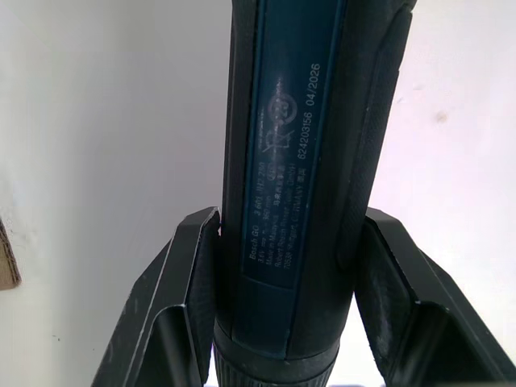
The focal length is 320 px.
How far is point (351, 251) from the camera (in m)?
0.074
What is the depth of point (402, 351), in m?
0.062
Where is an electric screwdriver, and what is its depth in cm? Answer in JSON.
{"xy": [314, 64], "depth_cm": 5.9}
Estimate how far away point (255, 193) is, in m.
0.069
